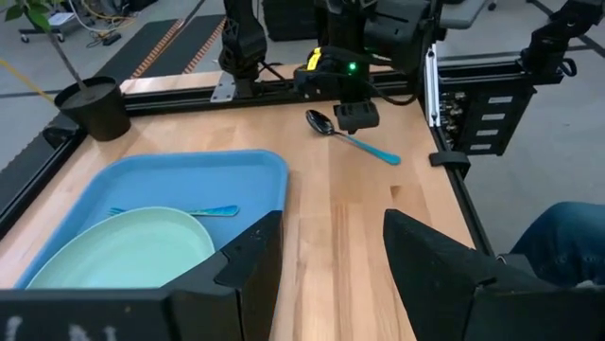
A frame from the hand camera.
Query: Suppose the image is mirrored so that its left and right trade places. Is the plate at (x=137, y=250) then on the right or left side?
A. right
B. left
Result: A
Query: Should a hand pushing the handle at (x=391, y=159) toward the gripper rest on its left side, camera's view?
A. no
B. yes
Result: A
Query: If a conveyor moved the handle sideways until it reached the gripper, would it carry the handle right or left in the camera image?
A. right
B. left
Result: B
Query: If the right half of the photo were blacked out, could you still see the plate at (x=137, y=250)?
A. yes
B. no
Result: A
